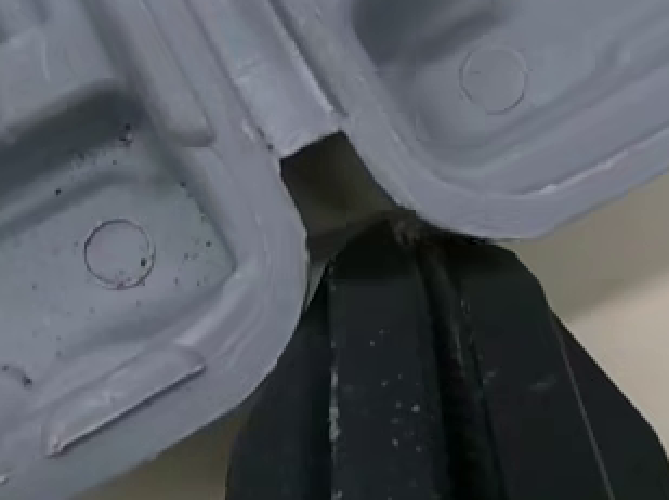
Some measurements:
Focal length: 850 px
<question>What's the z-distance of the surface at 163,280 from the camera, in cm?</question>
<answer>9.6</answer>
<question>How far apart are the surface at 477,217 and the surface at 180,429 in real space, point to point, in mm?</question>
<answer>34</answer>
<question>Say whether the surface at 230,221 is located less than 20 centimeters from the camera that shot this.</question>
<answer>yes</answer>
